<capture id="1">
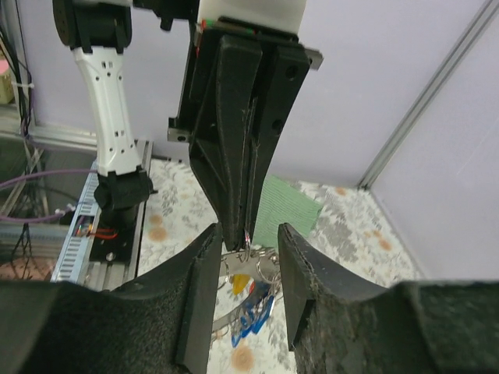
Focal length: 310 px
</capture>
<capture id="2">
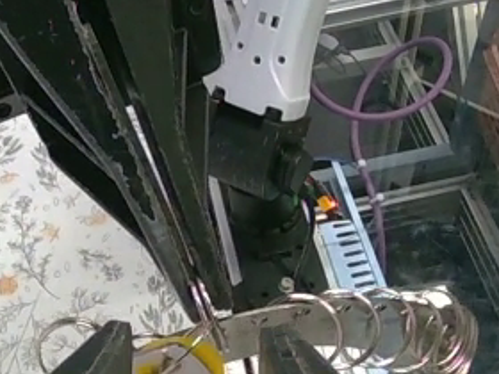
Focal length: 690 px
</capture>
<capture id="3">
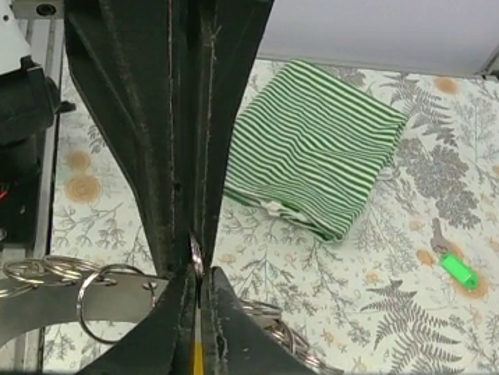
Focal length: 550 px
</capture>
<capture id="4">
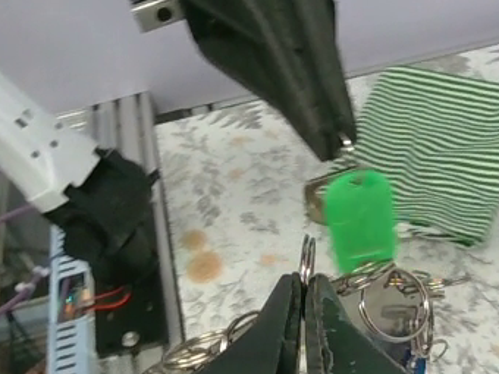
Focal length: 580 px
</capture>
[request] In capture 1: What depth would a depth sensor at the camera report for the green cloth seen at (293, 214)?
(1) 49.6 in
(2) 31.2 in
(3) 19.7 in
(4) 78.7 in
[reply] 2
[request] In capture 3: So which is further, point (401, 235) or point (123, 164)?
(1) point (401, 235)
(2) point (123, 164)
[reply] 1
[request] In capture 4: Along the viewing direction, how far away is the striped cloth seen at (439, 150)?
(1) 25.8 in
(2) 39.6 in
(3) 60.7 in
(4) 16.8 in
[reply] 1
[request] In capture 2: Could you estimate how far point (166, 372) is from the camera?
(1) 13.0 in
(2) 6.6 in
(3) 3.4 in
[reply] 2
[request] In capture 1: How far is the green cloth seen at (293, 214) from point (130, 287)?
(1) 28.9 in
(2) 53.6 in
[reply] 1
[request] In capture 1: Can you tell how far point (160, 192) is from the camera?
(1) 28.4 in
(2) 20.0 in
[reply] 1
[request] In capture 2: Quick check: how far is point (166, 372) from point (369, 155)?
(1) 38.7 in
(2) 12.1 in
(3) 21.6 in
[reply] 3
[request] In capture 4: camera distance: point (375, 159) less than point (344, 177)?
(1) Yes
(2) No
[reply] 2
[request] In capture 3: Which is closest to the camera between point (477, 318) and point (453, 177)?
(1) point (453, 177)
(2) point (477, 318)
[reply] 2
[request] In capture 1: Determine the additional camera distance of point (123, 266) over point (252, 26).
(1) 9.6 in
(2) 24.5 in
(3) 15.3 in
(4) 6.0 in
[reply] 3
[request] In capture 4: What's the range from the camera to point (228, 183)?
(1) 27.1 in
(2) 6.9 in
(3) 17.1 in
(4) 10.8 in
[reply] 1
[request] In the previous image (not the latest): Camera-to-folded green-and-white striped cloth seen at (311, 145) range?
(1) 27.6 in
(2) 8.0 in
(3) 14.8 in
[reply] 1
